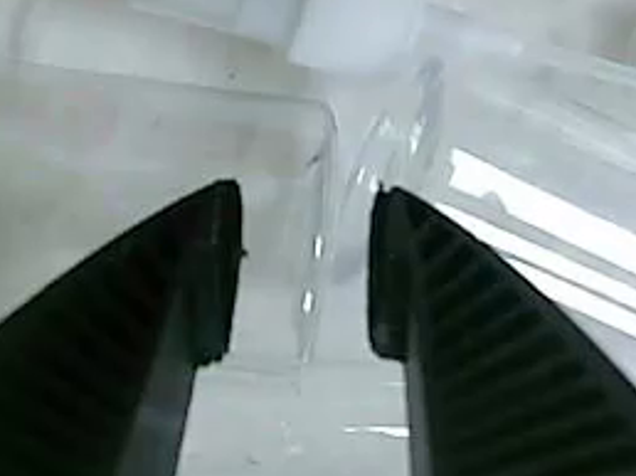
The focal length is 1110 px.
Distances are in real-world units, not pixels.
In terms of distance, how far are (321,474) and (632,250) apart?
0.069 metres

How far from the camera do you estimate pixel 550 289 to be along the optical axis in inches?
7.99

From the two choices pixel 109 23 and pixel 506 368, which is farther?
pixel 109 23

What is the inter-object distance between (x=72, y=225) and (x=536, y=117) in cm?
8.3

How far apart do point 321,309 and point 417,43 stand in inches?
1.98

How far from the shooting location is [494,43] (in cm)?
18.9

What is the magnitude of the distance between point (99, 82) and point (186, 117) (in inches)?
0.62

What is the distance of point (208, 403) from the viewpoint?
20.3 centimetres

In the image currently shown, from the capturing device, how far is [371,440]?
0.207 m

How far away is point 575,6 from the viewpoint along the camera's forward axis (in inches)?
7.45

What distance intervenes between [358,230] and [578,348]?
90mm

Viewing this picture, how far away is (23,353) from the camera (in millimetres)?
109

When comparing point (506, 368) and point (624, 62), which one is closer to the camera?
point (506, 368)

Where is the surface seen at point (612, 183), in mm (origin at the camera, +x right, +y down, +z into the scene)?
(53, -10, 199)

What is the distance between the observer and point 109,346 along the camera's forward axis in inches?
4.43

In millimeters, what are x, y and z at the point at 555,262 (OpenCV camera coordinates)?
(43, 4, 202)

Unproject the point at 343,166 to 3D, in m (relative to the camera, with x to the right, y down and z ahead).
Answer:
(0.005, -0.012, 0.194)

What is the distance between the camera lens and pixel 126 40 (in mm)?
185

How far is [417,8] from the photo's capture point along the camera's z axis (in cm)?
16.8

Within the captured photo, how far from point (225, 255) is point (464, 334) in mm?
36

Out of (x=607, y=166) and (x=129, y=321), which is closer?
(x=129, y=321)
